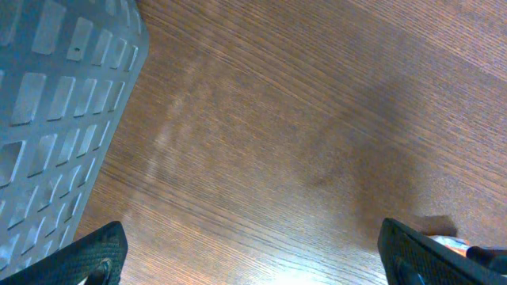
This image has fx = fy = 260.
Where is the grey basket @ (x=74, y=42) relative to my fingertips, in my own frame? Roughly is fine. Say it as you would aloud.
left: ninety-six millimetres, up: sixty-one millimetres, forward: seventy-five millimetres
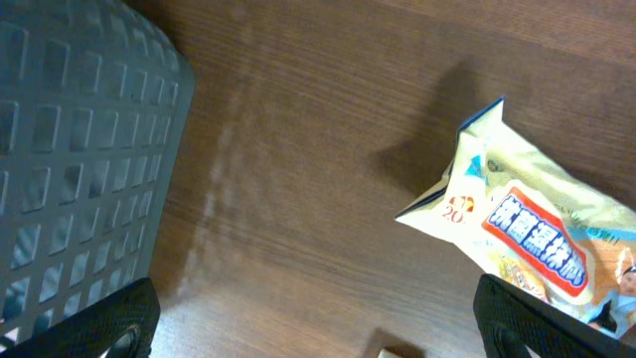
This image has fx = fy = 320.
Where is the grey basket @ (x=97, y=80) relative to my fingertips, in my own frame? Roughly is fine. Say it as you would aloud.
left: one hundred thirty-nine millimetres, up: forty millimetres, forward: one hundred thirty-eight millimetres
